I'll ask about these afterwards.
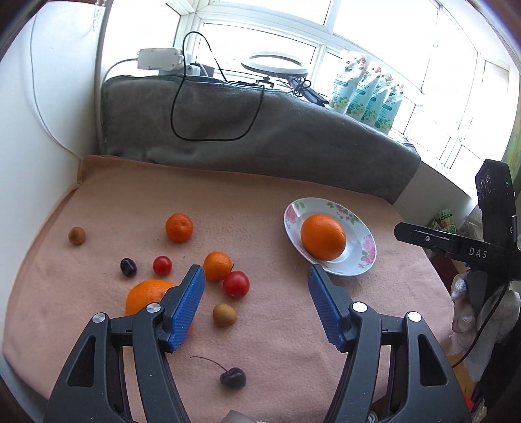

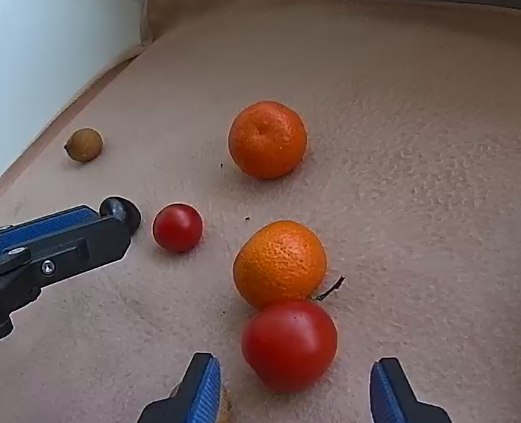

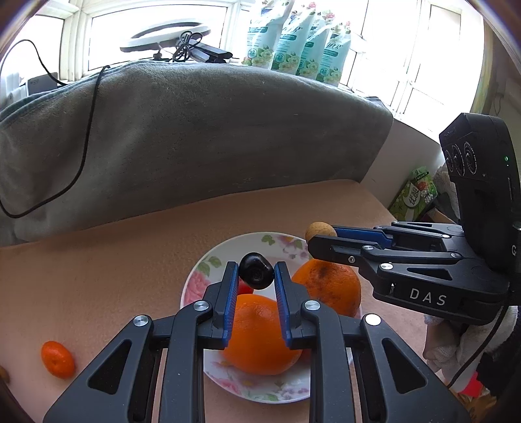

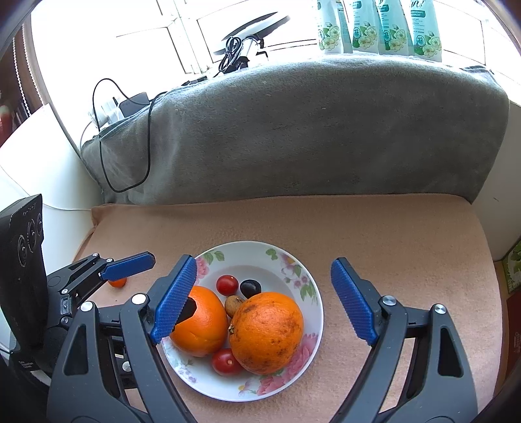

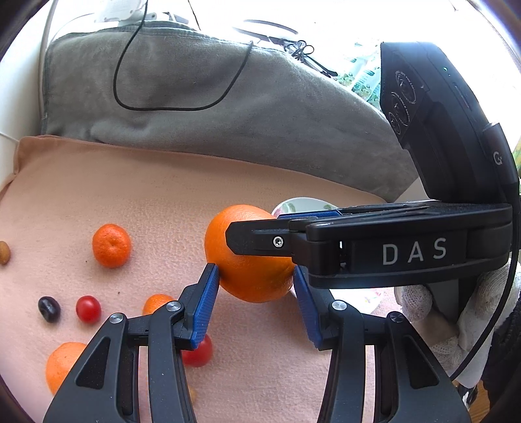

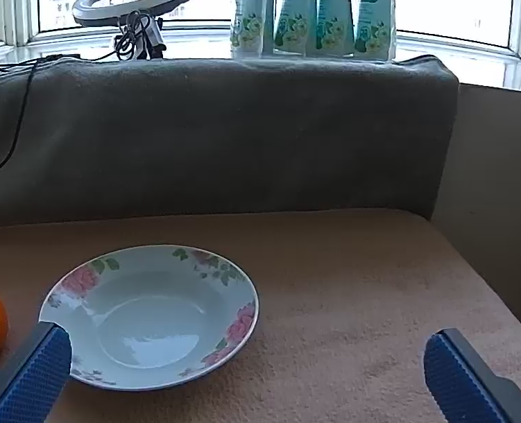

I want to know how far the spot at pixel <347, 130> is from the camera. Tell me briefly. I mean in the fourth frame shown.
Approximately 18.9 cm.
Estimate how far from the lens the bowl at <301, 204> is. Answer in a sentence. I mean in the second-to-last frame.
That's 27.6 cm.
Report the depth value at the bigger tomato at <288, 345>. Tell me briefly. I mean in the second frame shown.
Looks like 13.8 cm.
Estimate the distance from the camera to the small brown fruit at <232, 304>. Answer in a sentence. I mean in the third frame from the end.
Its depth is about 18.9 cm.
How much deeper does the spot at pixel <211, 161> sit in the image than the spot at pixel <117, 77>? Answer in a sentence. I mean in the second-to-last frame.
That's about 12.8 cm.
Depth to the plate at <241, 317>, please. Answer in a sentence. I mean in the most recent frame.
The depth is 33.2 cm.
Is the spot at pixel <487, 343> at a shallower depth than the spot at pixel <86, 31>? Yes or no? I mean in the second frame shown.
yes
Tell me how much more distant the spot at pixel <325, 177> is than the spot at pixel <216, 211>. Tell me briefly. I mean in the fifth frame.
Approximately 13.0 cm.
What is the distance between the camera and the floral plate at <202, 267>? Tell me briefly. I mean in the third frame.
Around 18.8 cm.
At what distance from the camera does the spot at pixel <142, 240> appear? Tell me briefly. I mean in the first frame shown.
25.9 cm.
